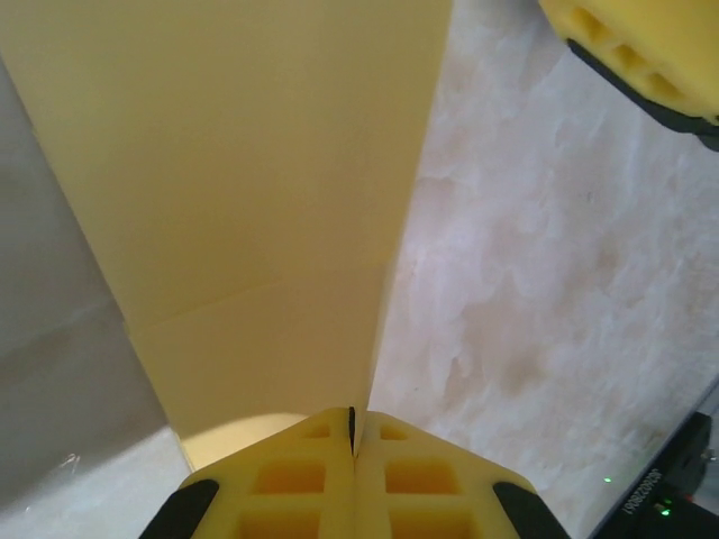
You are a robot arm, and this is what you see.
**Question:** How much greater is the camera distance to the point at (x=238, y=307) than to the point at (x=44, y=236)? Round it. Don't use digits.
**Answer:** Two centimetres

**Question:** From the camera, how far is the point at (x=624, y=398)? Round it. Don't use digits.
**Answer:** Twenty-five centimetres

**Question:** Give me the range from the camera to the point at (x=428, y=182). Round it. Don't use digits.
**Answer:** Thirteen centimetres

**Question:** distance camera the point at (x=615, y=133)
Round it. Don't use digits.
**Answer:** Eighteen centimetres

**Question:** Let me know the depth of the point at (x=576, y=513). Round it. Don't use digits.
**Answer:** Twenty-four centimetres

